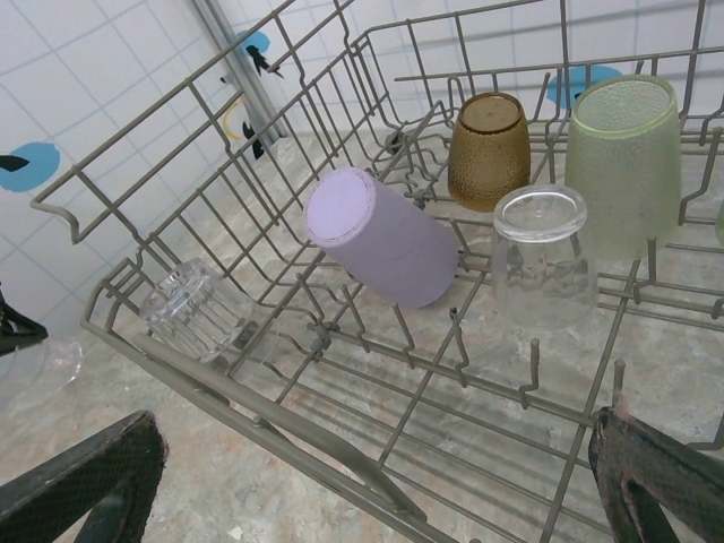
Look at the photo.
Prompt: With x increasing toward the image's left edge, which of the corner cup at column 192, row 307 or the green cup at column 628, row 158 has the smaller x?
Response: the green cup

Prompt: Suppose another picture is butted against this photo's right edge. Is the small cup at column 543, row 267 nearer that shared border than the opposite edge?
Response: yes

Prompt: Is the small cup at column 543, row 267 most distant from the right or left edge of the photo?
Response: left

Prompt: Is the strip of image to the left of the corner cup at column 192, row 307 narrower than the strip to its right?
Response: yes

Prompt: Filling the blank in 'the amber cup at column 490, row 149 is to the ___ of the green cup at column 628, row 158', which word makes it true, right or left?
Response: left

